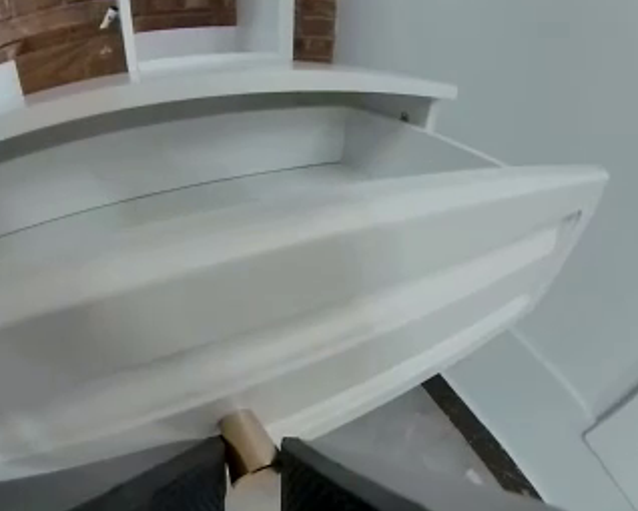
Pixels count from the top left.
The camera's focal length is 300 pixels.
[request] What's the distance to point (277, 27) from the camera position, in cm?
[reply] 50 cm.
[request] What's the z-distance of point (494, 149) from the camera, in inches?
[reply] 23 in.
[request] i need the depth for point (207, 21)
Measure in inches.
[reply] 26 in.
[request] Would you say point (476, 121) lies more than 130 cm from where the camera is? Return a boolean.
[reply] False
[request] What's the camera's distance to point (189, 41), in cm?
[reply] 59 cm.
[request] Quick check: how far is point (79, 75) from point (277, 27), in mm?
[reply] 367 mm.
